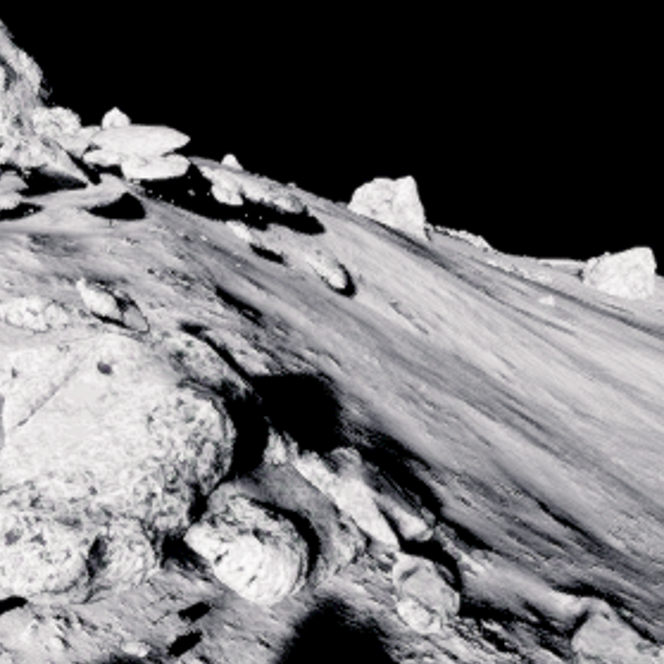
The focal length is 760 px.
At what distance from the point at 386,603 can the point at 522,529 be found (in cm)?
247

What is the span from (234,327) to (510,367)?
682cm

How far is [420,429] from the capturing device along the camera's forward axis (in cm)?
729

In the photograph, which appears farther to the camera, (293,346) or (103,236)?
(103,236)

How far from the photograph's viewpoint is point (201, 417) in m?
3.25

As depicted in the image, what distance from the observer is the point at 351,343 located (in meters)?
8.63

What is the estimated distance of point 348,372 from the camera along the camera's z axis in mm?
7727

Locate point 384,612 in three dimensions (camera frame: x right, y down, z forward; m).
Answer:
(0.29, 1.57, 4.12)

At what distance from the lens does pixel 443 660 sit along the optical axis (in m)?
3.92

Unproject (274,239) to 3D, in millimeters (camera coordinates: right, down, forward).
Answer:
(-1059, -1531, 13611)

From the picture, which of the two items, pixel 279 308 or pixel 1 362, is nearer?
pixel 1 362

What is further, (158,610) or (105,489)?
(158,610)

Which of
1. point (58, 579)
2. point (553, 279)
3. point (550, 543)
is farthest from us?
point (553, 279)

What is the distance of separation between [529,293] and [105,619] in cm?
1903

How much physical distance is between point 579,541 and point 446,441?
4.78 ft

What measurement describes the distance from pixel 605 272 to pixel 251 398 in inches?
1543

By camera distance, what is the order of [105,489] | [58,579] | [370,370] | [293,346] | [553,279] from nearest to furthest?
[58,579] → [105,489] → [293,346] → [370,370] → [553,279]

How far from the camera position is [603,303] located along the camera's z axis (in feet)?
121

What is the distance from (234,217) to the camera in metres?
13.7

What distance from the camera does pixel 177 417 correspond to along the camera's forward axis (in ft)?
10.6

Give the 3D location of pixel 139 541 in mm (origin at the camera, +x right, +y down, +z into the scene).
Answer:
(-723, 783, 2700)

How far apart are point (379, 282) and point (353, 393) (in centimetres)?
688

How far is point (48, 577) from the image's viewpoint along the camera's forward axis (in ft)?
8.03
